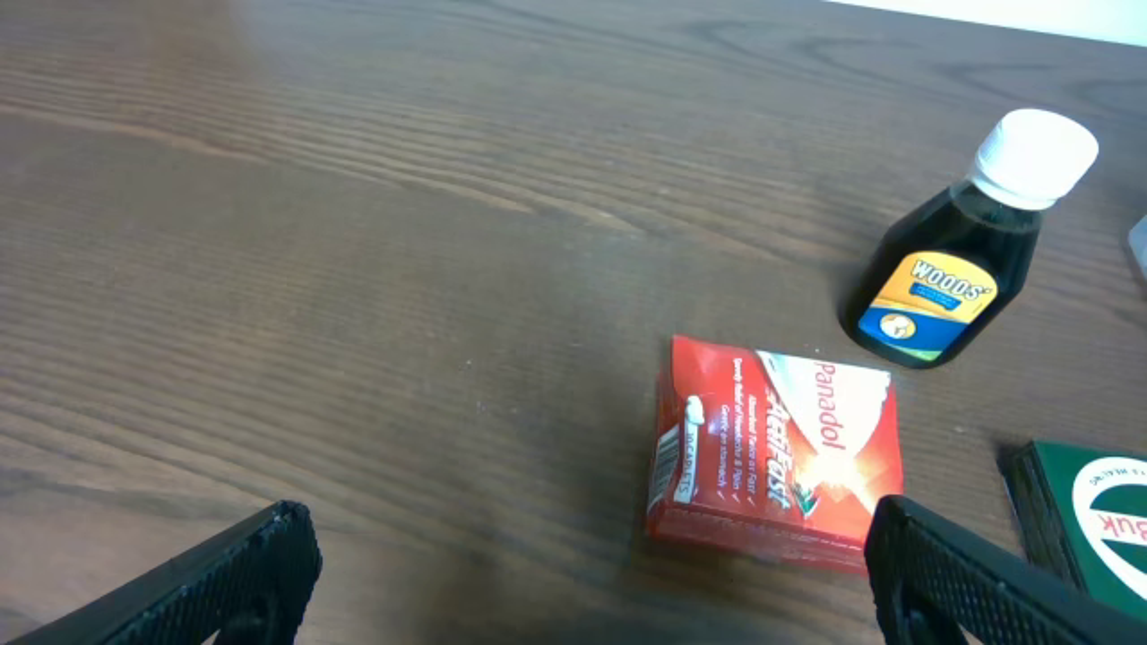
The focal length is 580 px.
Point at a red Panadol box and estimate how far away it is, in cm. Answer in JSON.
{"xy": [775, 472], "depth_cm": 19.3}
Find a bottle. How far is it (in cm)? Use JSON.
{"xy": [945, 275], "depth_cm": 22.1}
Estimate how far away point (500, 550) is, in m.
0.206
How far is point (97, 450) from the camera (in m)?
0.222
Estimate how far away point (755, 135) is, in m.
0.372
